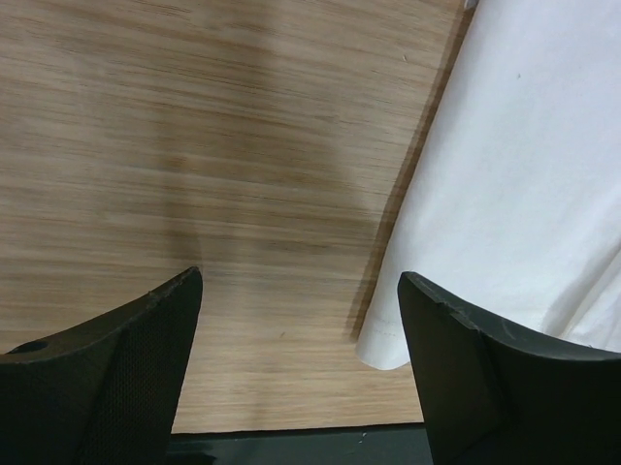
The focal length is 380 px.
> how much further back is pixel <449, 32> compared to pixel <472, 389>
Approx. 0.043 m
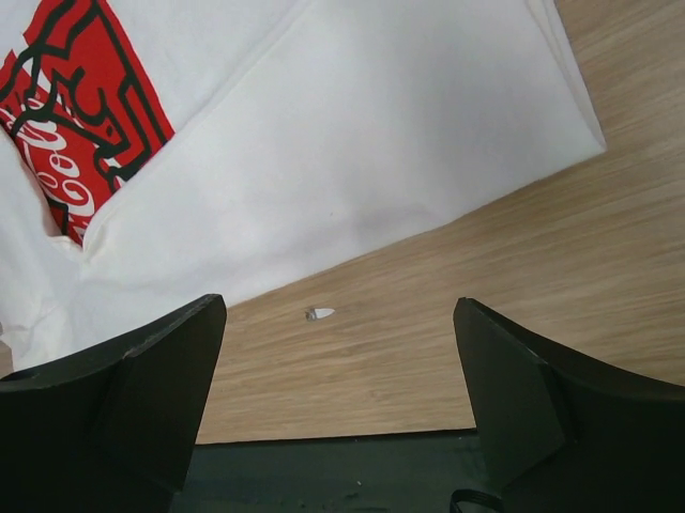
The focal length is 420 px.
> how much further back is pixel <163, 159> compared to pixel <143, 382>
Approx. 0.192 m
